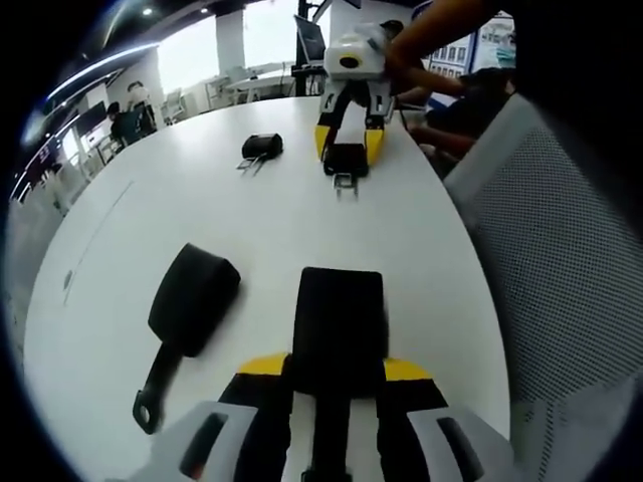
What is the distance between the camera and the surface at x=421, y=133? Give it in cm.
49.8 centimetres
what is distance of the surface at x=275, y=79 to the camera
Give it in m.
1.439 metres
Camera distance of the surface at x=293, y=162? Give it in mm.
255 millimetres
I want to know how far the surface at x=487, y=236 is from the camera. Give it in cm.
19.2 centimetres
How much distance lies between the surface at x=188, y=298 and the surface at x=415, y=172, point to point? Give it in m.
0.287 metres
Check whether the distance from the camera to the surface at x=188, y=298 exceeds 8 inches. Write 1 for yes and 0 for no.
0
